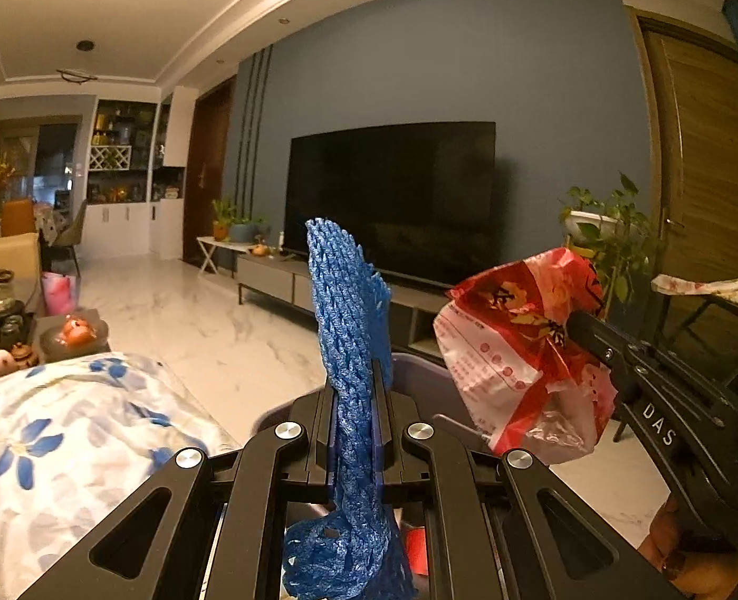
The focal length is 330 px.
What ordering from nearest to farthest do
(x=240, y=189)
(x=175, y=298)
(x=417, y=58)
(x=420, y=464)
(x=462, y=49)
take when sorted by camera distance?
1. (x=420, y=464)
2. (x=462, y=49)
3. (x=417, y=58)
4. (x=175, y=298)
5. (x=240, y=189)

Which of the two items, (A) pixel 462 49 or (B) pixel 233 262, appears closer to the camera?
(A) pixel 462 49

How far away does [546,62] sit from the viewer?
112.3 cm

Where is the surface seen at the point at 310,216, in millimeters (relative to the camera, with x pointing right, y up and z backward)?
(-381, 553, -2052)

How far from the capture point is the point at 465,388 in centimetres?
18.8

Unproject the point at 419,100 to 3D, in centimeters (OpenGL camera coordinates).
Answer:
(30.8, 116.6, -160.8)

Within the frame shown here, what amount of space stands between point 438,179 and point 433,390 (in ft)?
4.39

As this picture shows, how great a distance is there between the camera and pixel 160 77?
2.93 meters

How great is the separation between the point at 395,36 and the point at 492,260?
1592 millimetres

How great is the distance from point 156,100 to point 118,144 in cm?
86.9

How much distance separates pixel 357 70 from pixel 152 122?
3658 mm

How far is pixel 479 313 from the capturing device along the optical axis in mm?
179

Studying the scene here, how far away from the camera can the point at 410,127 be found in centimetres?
151.4

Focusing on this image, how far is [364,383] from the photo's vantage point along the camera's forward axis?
4.10 inches

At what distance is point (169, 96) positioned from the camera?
3.20 m

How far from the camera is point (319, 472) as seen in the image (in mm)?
70

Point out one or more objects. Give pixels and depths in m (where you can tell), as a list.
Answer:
- grey bin (411,364): 0.386 m
- blue-flowered cloth (42,430)
- blue foam net (345,298)
- TV (390,198): 1.675 m

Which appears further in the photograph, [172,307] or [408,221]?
[172,307]
